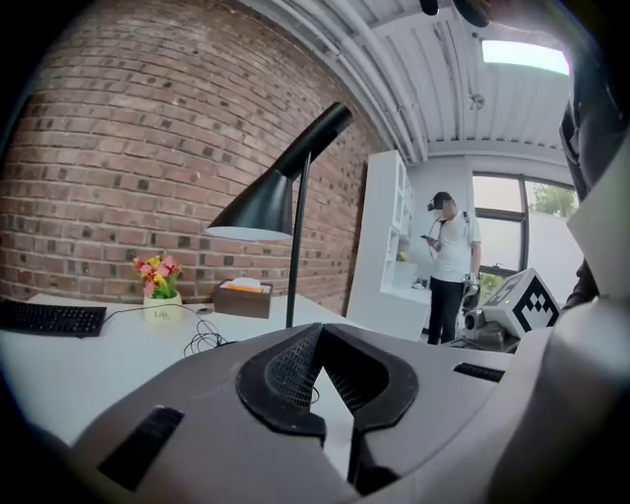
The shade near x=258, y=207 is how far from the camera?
About 7.4 in.

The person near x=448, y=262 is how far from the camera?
About 44.8 in.

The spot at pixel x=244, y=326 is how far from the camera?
About 16.2 in.

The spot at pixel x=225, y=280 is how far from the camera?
About 21.2 in.

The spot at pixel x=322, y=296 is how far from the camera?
About 40.8 in.

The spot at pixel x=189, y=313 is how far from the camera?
About 14.9 in.

